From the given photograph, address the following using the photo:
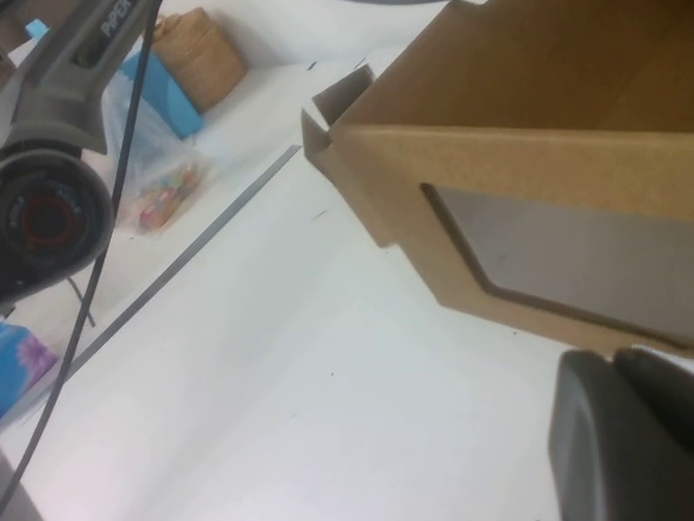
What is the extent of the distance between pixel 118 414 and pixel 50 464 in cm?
9.3

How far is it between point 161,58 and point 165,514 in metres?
1.047

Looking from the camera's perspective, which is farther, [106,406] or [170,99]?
[170,99]

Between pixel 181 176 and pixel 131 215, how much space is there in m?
0.107

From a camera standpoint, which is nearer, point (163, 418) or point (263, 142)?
point (163, 418)

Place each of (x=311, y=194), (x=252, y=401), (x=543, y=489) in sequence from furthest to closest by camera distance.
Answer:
(x=311, y=194) > (x=252, y=401) > (x=543, y=489)

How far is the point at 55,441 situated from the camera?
33.11 inches

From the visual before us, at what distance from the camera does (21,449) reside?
2.872 feet

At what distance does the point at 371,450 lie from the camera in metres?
0.574

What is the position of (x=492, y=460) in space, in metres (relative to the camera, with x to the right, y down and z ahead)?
(0.103, 0.143, 0.515)

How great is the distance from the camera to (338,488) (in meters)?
0.563

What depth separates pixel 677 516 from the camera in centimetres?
4.8

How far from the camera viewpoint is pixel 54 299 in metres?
1.198

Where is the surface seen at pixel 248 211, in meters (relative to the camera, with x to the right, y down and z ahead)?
(-0.145, -0.073, 1.059)

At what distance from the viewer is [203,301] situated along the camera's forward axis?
0.915 m

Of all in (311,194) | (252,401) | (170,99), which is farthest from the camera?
(170,99)

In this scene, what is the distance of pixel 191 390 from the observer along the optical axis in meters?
0.772

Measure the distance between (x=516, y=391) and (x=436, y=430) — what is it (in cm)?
6.7

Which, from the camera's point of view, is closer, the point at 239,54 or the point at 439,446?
the point at 439,446

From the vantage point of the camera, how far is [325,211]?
93.2 centimetres

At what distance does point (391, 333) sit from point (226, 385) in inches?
7.66

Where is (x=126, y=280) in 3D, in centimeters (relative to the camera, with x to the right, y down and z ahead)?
(-33.8, 3.0, 109.5)

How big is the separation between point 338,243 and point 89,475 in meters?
0.371
